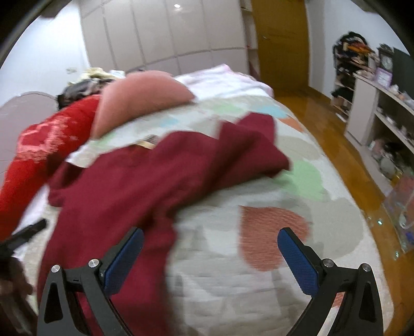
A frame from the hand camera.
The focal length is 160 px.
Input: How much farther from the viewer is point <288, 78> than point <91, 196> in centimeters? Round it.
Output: 185
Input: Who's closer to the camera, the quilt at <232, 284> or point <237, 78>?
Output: quilt at <232, 284>
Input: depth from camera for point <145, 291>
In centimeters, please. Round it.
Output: 13
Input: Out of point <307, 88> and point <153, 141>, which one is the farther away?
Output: point <307, 88>
